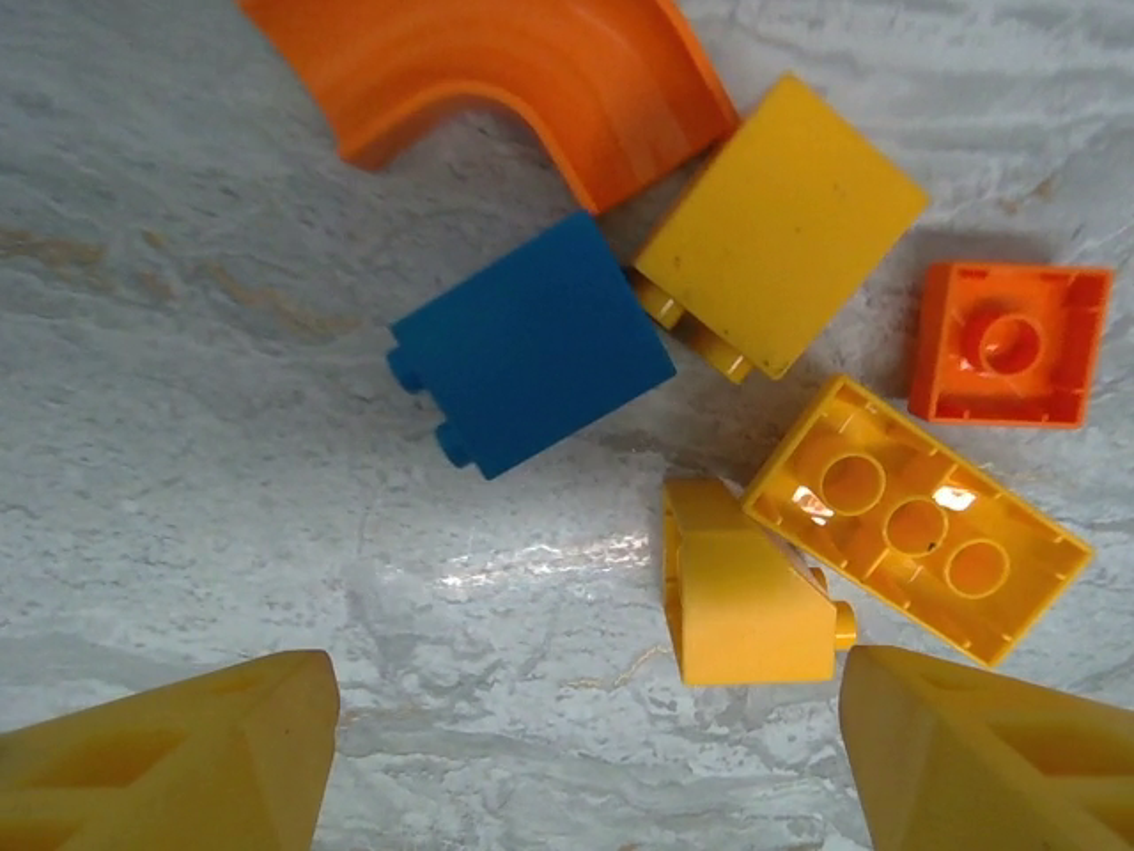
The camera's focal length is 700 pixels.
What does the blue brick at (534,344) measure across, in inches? 1.5 inches.
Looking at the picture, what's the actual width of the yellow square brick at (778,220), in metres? 0.043 metres.
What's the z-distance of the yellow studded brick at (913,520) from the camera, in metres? 0.137 metres.
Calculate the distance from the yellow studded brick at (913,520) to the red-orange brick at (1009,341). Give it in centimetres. 4.2 centimetres.
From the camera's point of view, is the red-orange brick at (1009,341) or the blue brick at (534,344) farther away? The red-orange brick.
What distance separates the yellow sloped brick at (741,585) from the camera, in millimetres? 126 millimetres.
